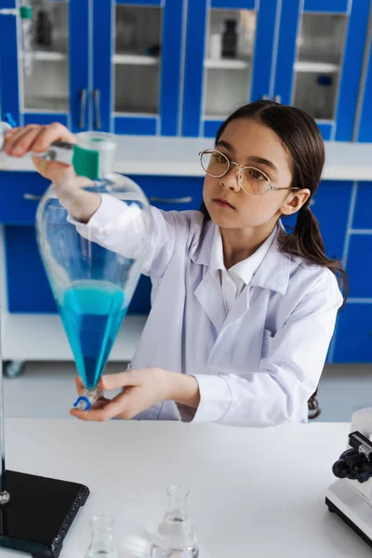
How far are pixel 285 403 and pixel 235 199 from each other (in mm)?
411

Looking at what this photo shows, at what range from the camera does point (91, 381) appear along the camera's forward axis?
2.74ft

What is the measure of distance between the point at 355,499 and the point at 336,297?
1.53 ft

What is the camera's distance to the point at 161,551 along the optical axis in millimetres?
864

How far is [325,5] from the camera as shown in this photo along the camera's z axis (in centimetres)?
276

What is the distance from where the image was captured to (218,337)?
134 centimetres

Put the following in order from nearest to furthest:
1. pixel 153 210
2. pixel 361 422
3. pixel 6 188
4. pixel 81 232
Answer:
pixel 81 232 < pixel 361 422 < pixel 153 210 < pixel 6 188

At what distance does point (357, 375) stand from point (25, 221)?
5.74ft

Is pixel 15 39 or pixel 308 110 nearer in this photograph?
pixel 15 39

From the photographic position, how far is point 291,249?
137 centimetres

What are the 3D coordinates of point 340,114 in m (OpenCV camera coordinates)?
(0.77, -0.82, 3.00)

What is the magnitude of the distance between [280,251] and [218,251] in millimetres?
141

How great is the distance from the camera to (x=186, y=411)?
4.63 feet

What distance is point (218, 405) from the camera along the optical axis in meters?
1.06

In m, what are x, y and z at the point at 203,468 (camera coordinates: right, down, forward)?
(0.03, 0.34, 1.08)

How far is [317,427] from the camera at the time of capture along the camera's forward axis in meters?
1.22

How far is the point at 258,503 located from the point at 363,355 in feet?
6.70

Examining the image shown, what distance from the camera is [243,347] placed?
52.8 inches

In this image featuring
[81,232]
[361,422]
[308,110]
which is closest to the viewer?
[81,232]

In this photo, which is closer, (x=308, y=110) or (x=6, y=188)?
(x=6, y=188)

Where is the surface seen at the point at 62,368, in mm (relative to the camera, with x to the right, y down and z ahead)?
(-589, 429, 2879)

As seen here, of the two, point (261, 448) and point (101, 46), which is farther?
point (101, 46)

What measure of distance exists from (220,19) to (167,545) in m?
2.65
